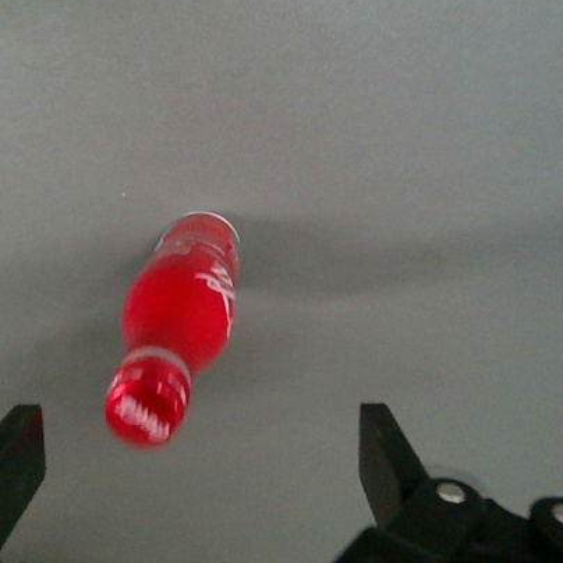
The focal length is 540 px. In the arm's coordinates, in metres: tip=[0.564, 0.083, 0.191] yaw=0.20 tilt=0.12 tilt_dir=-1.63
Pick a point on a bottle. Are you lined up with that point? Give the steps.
Bottle: pixel (177, 311)
Going straight down, the gripper lands at: (209, 329)
Gap right in the image: about -0.013 m
Gap up in the image: about 0.008 m
Image right, in the arm's axes = (cos(yaw), sin(yaw)) = (cos(0.20), sin(0.20)) = (0.980, 0.199)
Image up, in the arm's axes = (-sin(yaw), cos(yaw)) = (-0.199, 0.980)
Move = gap right * image right + gap up * image up = -0.013 * (0.980, 0.199) + 0.008 * (-0.199, 0.980) = (-0.014, 0.005) m
Goal = tip + move = (0.564, 0.083) + (-0.014, 0.005) = (0.550, 0.088) m
Length of the move = sqrt((-0.014)^2 + 0.005^2) = 0.015 m
Lined up (within 0.02 m)? 0.015 < 0.02, so yes
